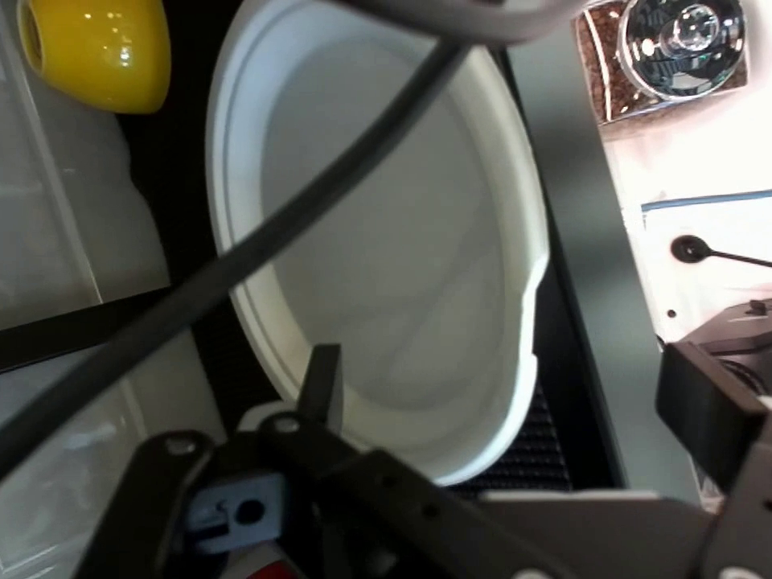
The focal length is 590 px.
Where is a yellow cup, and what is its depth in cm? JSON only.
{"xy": [94, 41], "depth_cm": 34.0}
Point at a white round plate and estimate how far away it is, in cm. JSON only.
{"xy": [405, 282], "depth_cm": 25.0}
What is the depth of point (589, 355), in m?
0.196
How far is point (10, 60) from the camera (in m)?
0.403
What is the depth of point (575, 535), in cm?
8.7
